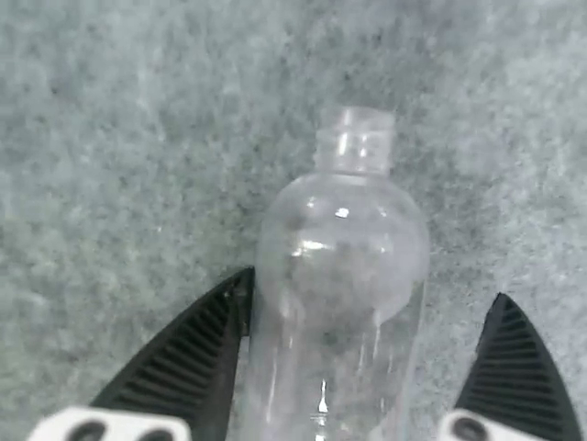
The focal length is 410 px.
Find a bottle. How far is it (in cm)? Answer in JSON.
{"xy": [343, 252], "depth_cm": 11.6}
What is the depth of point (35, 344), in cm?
11.5
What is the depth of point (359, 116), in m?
0.124
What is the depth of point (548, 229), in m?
0.139
